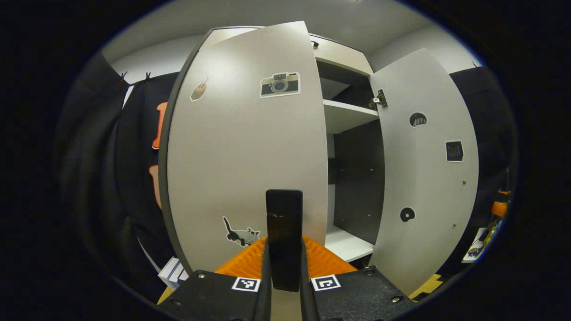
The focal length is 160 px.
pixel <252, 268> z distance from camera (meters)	0.060
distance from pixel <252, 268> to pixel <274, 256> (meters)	0.025
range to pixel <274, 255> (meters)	0.082
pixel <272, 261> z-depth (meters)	0.080
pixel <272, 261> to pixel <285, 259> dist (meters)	0.008
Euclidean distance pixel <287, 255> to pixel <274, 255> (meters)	0.008
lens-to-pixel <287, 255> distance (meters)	0.082
